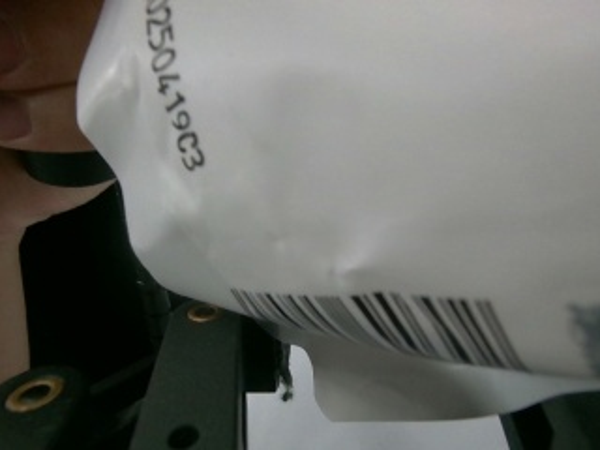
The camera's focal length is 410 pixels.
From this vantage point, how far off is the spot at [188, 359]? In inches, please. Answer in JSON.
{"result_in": 2.8}

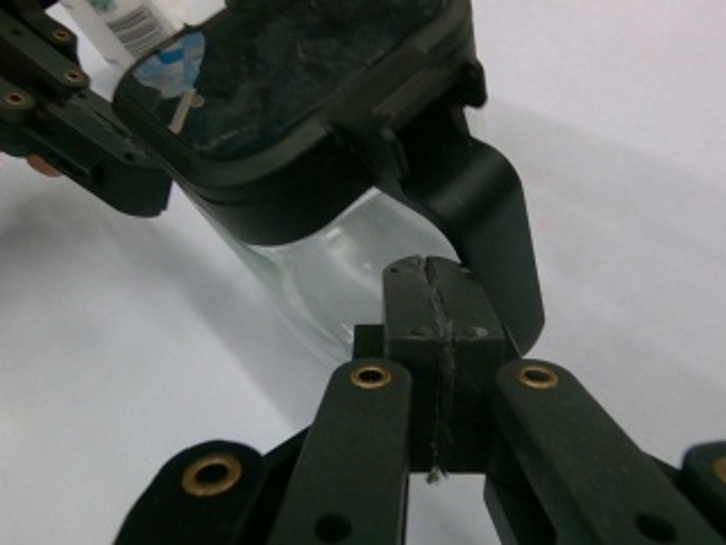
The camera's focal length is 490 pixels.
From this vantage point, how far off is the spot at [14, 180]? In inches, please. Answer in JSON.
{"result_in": 11.7}

